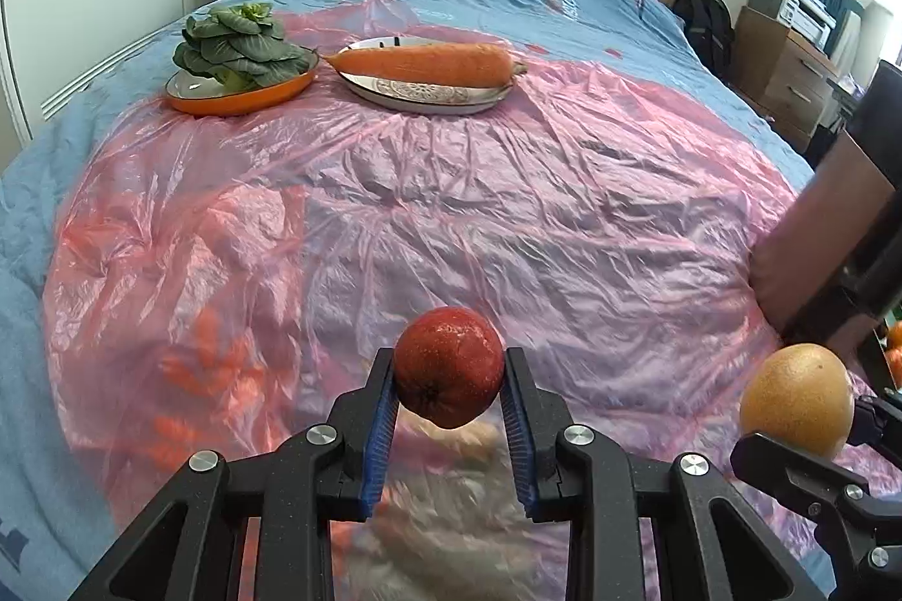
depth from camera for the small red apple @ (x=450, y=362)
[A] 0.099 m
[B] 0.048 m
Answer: [A]
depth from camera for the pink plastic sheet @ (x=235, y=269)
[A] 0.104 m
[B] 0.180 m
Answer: [B]
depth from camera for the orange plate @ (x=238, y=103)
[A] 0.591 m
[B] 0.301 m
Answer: [B]
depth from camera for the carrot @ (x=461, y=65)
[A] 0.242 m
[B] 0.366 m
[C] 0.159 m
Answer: [B]
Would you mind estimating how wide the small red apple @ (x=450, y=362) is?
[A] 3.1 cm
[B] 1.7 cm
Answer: [A]
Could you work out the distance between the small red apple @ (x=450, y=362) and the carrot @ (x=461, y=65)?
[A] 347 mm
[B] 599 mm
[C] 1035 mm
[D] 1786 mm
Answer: [A]
